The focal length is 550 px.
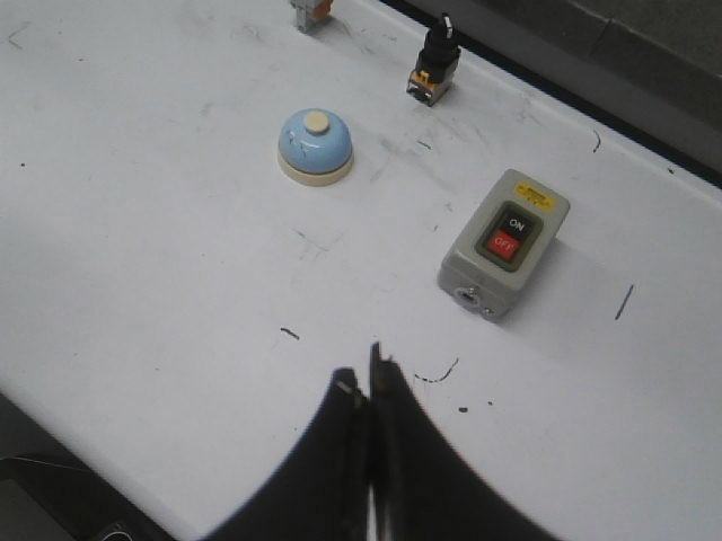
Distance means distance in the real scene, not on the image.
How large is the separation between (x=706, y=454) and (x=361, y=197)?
0.31m

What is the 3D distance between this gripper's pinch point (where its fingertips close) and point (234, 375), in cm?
27.4

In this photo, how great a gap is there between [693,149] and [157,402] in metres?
0.49

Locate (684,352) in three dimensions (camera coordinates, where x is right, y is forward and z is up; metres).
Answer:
(0.247, 0.424, -0.072)

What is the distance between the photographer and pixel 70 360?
0.36 m

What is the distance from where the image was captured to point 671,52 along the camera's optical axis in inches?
17.34

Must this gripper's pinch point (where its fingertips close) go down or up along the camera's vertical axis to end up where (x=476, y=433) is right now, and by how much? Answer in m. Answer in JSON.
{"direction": "down", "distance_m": 0.086}

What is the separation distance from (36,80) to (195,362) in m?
0.29

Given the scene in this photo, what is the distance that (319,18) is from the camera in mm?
529

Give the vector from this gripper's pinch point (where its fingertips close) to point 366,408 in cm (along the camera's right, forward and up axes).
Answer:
(-0.2, -2.3, 0.6)

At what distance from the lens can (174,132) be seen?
0.46m

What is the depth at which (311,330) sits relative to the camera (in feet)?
1.30

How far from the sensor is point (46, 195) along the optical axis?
41.9cm

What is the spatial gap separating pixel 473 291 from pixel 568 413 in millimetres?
106

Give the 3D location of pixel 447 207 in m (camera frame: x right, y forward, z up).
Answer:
(0.074, 0.461, 0.041)

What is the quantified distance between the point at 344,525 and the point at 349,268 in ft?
1.18

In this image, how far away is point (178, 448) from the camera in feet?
1.14

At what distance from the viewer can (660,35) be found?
0.45 metres

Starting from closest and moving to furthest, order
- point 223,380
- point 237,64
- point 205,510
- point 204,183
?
point 205,510, point 223,380, point 204,183, point 237,64

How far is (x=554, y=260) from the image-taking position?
44.9cm

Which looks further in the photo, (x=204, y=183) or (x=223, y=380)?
(x=204, y=183)

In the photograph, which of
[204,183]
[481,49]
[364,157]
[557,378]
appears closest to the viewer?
[557,378]

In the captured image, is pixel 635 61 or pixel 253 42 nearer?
pixel 635 61

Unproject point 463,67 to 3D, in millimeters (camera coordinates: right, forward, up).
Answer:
(103, 544, 186)

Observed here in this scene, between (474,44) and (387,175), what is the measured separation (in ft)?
0.63

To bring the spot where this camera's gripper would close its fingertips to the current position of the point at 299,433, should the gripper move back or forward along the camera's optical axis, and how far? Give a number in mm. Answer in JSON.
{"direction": "forward", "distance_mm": 244}
